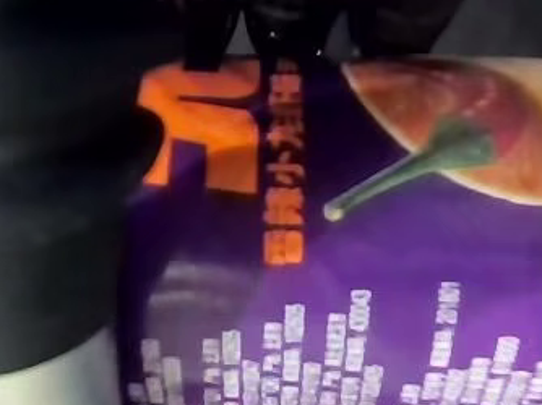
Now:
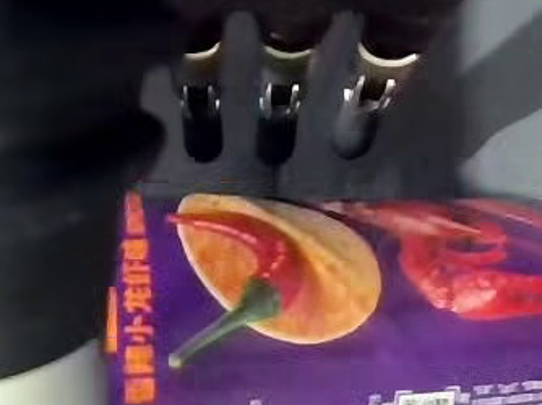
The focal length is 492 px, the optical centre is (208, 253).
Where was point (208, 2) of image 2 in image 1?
on the gripper
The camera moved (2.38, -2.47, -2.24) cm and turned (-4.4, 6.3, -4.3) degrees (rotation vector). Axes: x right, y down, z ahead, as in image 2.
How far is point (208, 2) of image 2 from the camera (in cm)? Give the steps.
Same point in image 1: it moves with the camera, so can't triangulate
Depth ~ 6.5 cm
